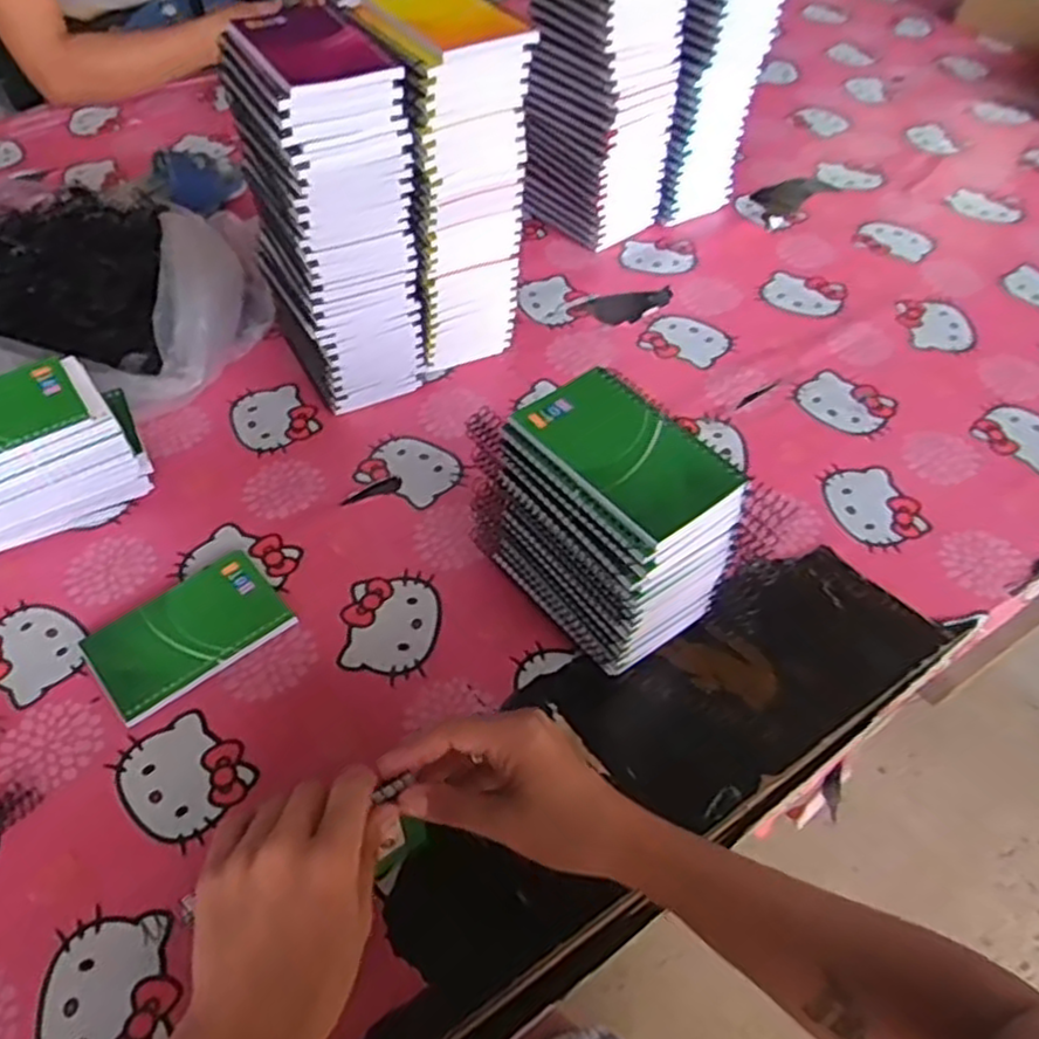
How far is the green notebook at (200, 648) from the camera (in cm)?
58.3
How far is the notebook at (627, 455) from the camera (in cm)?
49.9
